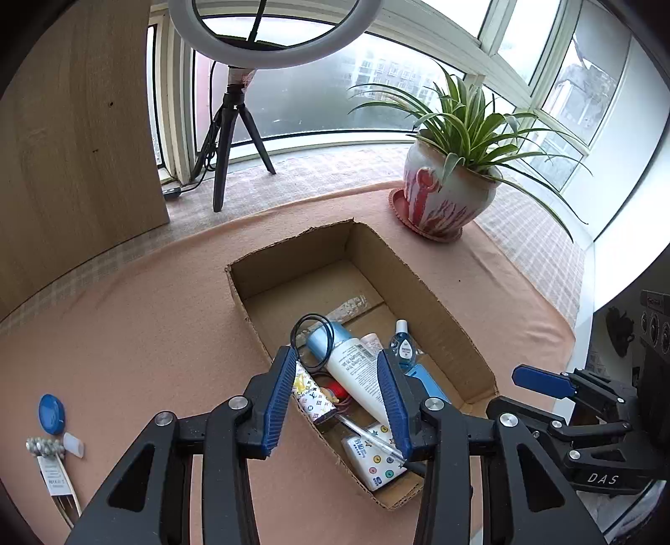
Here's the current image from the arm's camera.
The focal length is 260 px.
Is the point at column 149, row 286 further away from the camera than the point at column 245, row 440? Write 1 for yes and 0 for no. 1
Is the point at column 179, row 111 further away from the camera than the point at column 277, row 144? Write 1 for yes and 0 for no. 0
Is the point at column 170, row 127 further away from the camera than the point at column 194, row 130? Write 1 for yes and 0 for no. 0
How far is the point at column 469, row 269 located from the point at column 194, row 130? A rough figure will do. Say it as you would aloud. Fifty-six centimetres
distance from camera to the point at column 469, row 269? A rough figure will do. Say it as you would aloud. Forty centimetres
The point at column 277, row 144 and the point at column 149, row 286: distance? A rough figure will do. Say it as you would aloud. Forty centimetres
